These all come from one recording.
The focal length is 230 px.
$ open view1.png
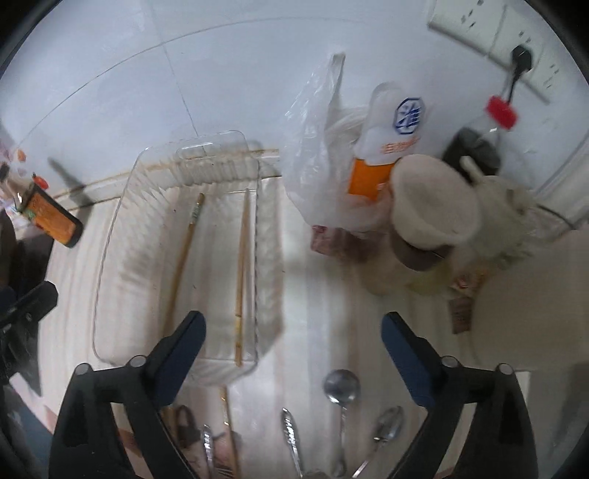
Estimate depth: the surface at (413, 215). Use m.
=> Around 0.124 m.
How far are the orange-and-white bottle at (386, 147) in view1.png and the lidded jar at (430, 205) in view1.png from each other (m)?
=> Around 0.095 m.
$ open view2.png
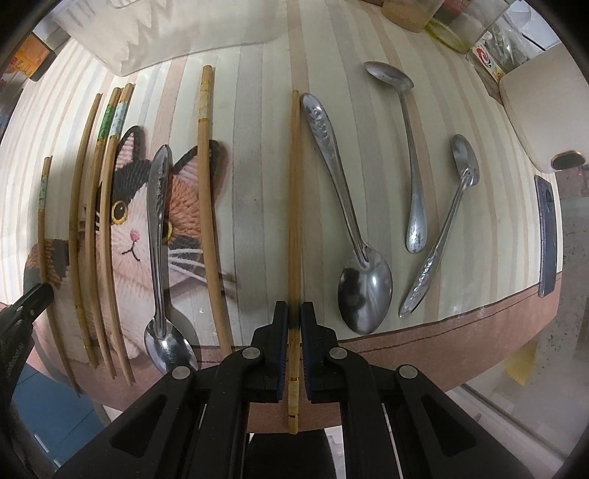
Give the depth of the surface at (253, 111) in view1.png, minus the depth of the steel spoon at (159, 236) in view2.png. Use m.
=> 0.112 m.
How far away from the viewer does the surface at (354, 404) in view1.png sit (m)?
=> Around 0.213 m.
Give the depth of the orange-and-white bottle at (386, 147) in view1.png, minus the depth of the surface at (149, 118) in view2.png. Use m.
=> 0.073 m.
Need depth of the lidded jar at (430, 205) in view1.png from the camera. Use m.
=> Around 0.122 m.
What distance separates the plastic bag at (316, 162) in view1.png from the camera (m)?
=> Around 0.187 m.
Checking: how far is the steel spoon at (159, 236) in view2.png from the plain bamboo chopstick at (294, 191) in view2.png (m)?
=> Around 0.082 m.
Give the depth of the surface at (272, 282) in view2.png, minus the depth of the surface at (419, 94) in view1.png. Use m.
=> -0.060 m.
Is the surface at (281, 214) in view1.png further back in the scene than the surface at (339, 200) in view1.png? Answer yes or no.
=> Yes.
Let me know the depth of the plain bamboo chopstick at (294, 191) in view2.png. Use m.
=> Around 0.123 m.
